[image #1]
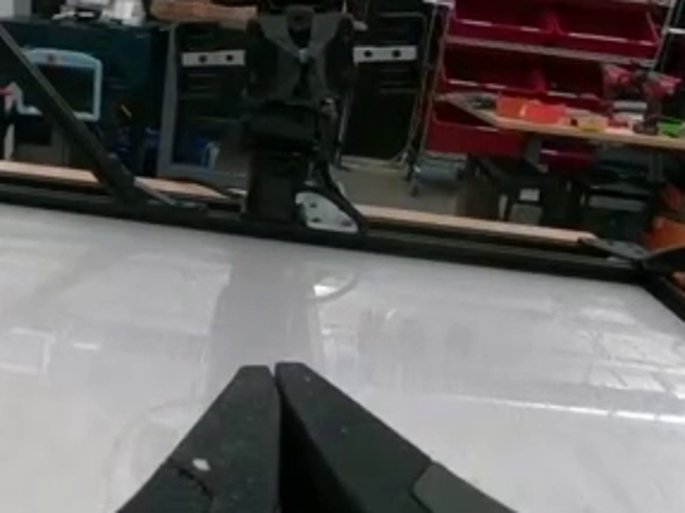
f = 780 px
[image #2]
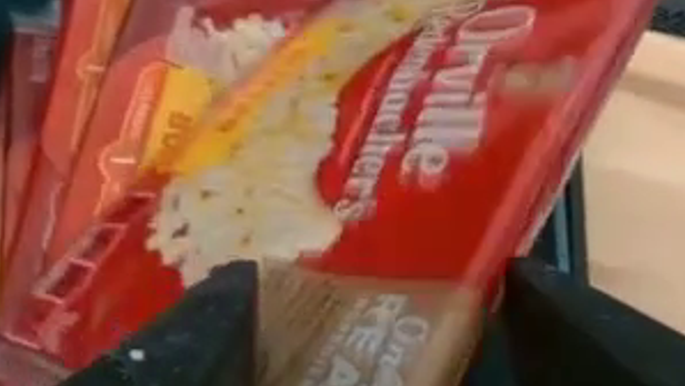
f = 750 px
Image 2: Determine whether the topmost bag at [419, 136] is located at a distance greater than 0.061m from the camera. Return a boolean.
true

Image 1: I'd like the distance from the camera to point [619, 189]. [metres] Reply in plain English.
The depth is 2.95m.

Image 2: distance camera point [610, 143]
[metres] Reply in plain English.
Somewhere near 0.33m.

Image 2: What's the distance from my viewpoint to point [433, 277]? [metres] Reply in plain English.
About 0.11m.

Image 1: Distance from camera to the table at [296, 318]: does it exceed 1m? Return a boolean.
false

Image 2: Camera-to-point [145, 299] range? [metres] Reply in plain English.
The depth is 0.15m.

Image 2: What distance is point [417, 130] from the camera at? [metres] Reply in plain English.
It's about 0.13m away.

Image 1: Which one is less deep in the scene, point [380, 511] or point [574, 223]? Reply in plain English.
Should be point [380, 511].

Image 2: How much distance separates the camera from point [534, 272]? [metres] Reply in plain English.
That's 0.10m.

